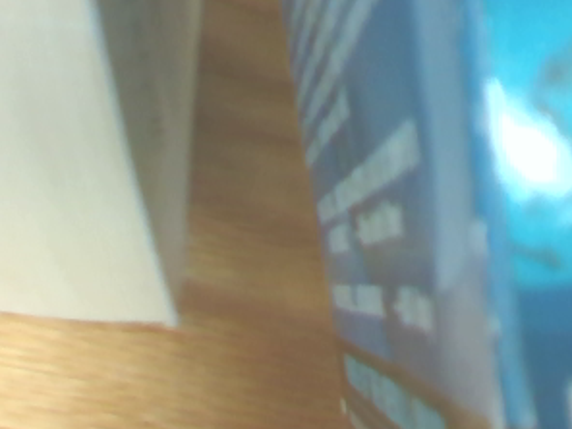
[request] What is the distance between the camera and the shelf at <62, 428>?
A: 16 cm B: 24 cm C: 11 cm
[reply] A: 16 cm
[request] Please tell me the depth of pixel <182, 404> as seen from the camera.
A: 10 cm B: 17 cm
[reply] B: 17 cm
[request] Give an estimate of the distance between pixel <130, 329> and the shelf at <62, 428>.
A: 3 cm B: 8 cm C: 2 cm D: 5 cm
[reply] C: 2 cm
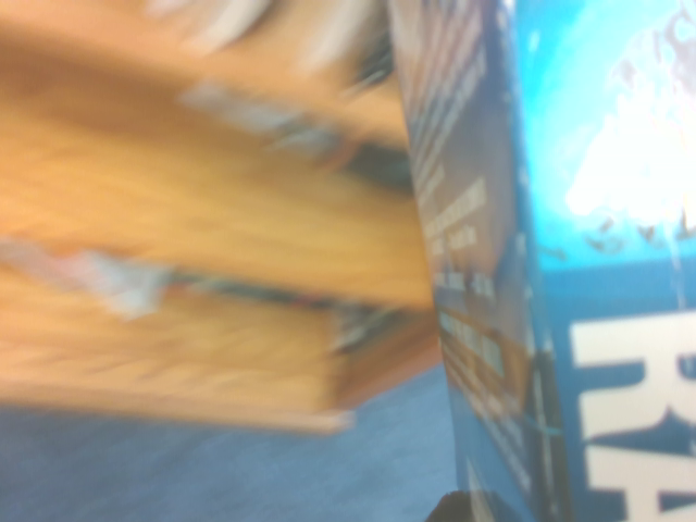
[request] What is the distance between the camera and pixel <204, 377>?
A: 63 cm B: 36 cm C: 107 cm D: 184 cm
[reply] C: 107 cm
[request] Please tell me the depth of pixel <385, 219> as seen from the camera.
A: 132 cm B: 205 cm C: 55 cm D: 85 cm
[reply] D: 85 cm
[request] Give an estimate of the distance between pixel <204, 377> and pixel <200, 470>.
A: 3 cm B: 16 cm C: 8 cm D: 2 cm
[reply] B: 16 cm
